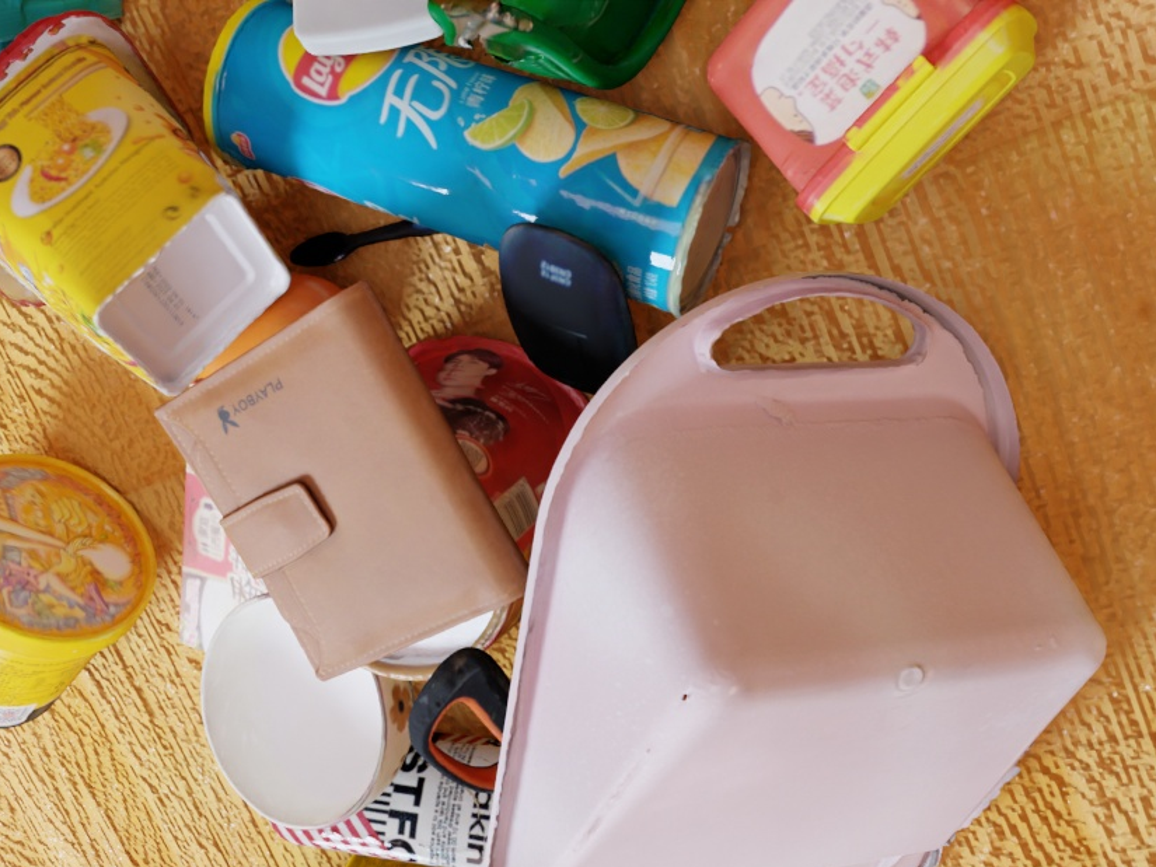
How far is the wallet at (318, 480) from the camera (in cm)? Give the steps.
Opposite edges: (262, 343), (439, 637)
Physical span ≈ 13.2 cm
Apparent span = sqrt((439 - 262)^2 + (637 - 343)^2) = 343 px
Focal length ≈ 1290 px
Depth = focal length * physical span / apparent span = 1290 * 13.2 / 343 = 49.6 cm
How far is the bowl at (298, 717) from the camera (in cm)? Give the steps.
Opposite edges: (203, 660), (392, 779)
Physical span ≈ 10.9 cm
Apparent span = sqrt((392 - 203)^2 + (779 - 660)^2) = 223 px
Depth = focal length * physical span / apparent span = 1290 * 10.9 / 223 = 63.1 cm
